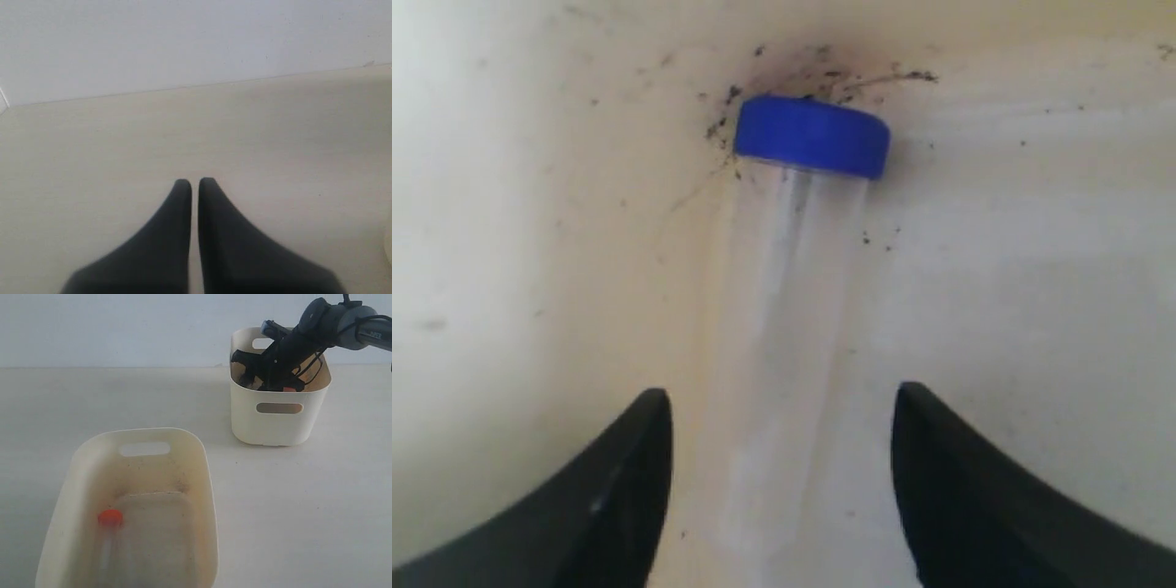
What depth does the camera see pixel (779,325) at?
Around 15.5 centimeters.
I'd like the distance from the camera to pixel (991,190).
Around 14.2 centimeters.
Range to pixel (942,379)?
Around 14.5 centimeters.
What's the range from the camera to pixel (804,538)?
Around 16.1 centimeters.
